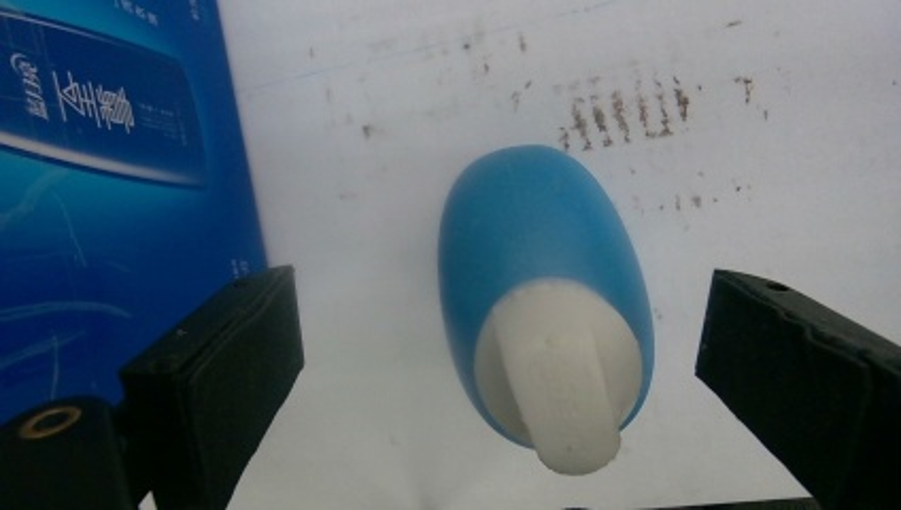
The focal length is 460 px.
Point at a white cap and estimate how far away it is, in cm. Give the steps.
Position in the image: (557, 355)
Edge pixels: (479, 344), (634, 402)
Size in pixels = sqrt((634 - 479)^2 + (402 - 344)^2) = 165 px
Physical size ≈ 3.2 cm
Distance from the camera = focal length * physical size / size in pixels = 460 * 3.2 / 165 = 8.9 cm
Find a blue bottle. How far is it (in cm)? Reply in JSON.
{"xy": [545, 307], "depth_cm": 9.0}
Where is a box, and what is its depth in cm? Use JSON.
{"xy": [130, 224], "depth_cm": 19.4}
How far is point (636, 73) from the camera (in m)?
0.256
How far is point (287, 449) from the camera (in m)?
0.311
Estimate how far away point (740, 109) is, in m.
0.251
